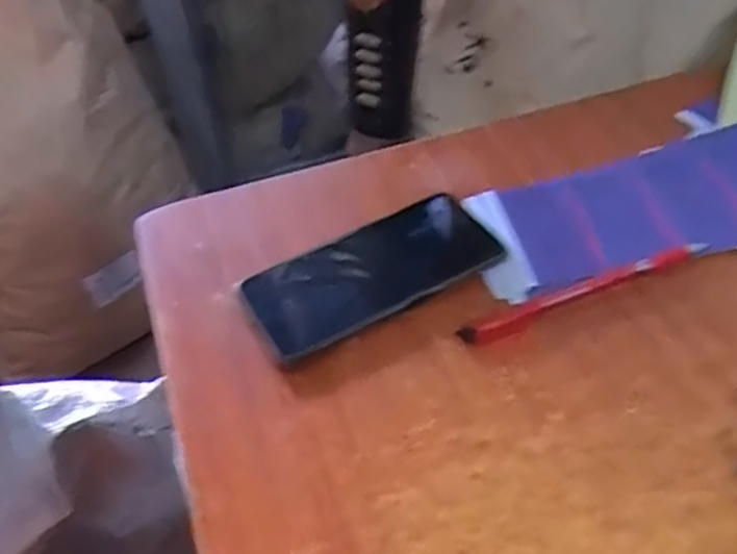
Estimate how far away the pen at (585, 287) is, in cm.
45.7
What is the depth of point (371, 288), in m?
0.46
